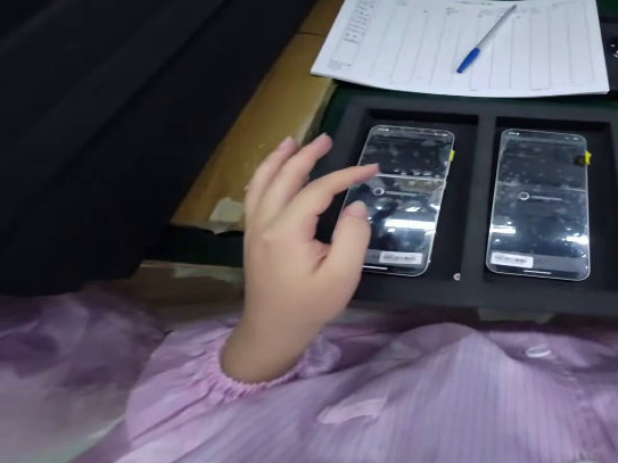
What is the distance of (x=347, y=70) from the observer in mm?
344

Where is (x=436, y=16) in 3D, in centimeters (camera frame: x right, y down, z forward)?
(12.7, -32.8, 35.2)

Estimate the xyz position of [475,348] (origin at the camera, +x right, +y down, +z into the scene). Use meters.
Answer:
(0.104, 0.101, 0.241)

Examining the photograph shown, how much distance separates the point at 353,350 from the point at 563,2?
570 mm

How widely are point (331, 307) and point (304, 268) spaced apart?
0.035m

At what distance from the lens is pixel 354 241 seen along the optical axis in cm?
21.9

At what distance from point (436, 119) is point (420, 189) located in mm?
89

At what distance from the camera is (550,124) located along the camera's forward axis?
0.842 feet

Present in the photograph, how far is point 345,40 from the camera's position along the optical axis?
0.353 metres

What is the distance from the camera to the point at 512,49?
0.305 metres

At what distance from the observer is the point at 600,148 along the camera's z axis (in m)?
0.236

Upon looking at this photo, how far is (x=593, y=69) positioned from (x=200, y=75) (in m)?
0.341

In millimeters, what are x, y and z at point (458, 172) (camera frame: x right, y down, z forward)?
(115, -59, 279)

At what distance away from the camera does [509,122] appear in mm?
269

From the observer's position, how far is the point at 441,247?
26.8 cm

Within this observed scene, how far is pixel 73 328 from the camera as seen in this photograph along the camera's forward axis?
1.795 feet
